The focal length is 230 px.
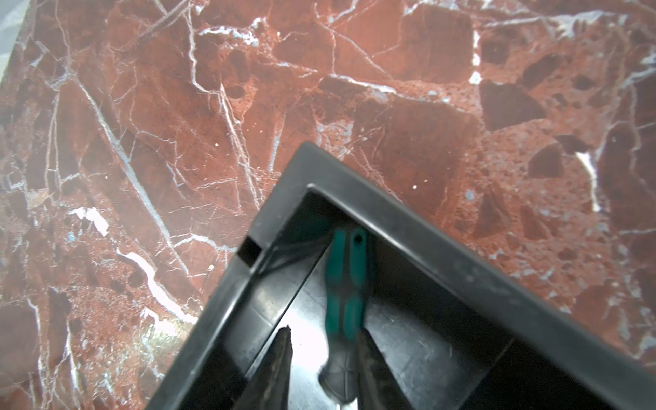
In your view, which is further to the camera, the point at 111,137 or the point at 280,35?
the point at 111,137

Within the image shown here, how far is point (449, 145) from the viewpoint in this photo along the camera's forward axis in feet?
0.409

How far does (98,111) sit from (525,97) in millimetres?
319

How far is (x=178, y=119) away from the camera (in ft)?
0.592

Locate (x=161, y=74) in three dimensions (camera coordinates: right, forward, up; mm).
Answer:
(-130, 188, 100)

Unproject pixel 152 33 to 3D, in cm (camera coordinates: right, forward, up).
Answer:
(-14.1, 19.4, 13.6)

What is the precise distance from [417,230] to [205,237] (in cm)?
15.6

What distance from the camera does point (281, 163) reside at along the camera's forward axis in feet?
0.502

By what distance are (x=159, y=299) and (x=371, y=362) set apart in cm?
17.6

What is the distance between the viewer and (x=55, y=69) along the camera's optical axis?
0.230 m

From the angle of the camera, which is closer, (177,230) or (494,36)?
(494,36)

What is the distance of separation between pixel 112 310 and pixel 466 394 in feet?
0.839

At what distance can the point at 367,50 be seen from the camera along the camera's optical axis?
0.140 metres

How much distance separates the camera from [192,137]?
175 mm

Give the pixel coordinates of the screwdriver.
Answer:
[342,290]

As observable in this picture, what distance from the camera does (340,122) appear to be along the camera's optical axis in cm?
14.3

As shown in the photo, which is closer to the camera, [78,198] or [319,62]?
[319,62]

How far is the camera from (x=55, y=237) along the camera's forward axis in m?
0.217
